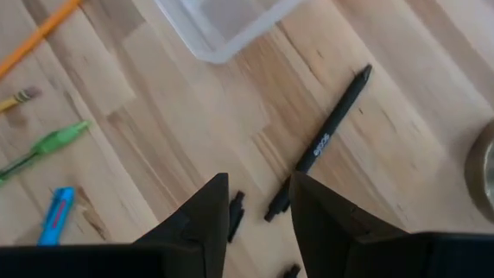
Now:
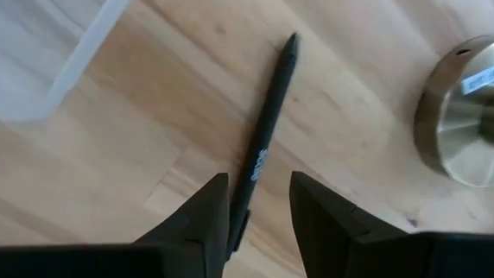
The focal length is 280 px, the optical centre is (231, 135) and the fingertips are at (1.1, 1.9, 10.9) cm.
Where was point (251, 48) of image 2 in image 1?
[336, 68]
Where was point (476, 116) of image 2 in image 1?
out of view
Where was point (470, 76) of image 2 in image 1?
out of view
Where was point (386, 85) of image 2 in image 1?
[441, 124]
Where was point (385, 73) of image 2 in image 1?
[442, 116]
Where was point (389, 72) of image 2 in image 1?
[445, 116]
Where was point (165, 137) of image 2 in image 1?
[264, 109]
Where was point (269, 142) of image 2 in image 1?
[332, 133]
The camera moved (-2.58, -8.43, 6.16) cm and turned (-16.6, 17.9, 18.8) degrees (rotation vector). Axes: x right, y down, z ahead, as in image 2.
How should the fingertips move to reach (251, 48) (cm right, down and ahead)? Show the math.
Match in image 1: (336, 68)
Lens distortion: small
Corrected for the turn = (336, 68) rotated by (16.6, -17.9, -18.8) degrees = (210, -39)
Disparity in y = -39 - 48 = -87 px
Pixels from centre = -39 - 135 = -174 px
Depth = (focal length * move down - pixels from centre * move ahead) / disparity = (280 * (-8.43) - (-174) * 6.16) / (-87) = (-2360.4 - (-1071.84)) / (-87) = -1288.56 / (-87) = 14.8 cm
Right of the camera = (x - centre x) * depth / focal length = (251 - 231) * 14.8 / 280 = 1.1 cm
Down from the camera = (y - centre y) * depth / focal length = (48 - 135) * 14.8 / 280 = -4.6 cm
Offset = (right, down, depth) - fingertips = (1.1, -4.6, 14.8) - (1.1, 1.9, 10.9) = (0.0, -6.5, 3.9) cm
If I closed now, would that point be between the fingertips? no
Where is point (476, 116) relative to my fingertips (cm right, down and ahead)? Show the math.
Match in image 1: out of view, so can't triangulate
Depth by eye ≈ 16.9 cm
Right of the camera ≈ 15.0 cm
Down from the camera ≈ -1.2 cm
Offset = (right, down, depth) - fingertips = (15.0, -1.2, 16.9) - (1.1, 1.9, 10.9) = (13.9, -3.1, 6.0) cm
If I closed now, would that point be between the fingertips? no
